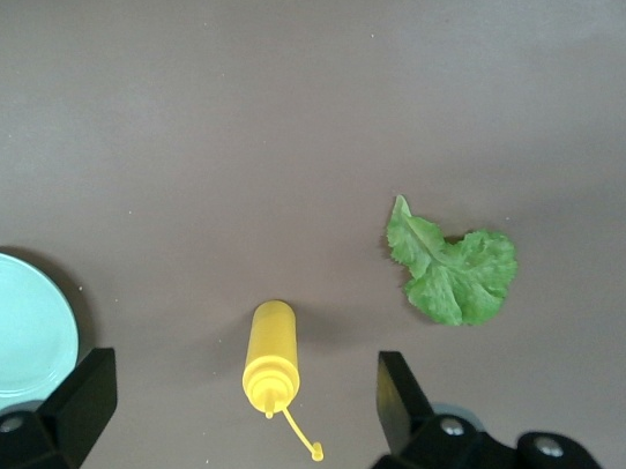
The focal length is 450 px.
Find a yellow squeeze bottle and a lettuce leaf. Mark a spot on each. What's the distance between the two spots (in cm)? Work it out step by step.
Yellow squeeze bottle: at (270, 372), depth ~ 36.1 cm
Lettuce leaf: at (460, 282), depth ~ 49.0 cm
Offset across the image ~ 21.1 cm
Depth offset = 49.0 - 36.1 = 12.9 cm
Total distance = sqrt(offset across the image**2 + depth offset**2) = sqrt(21.1**2 + 12.9**2) = 24.7 cm
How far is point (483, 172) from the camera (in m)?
0.48
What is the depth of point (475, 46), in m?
0.46
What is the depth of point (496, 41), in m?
0.46
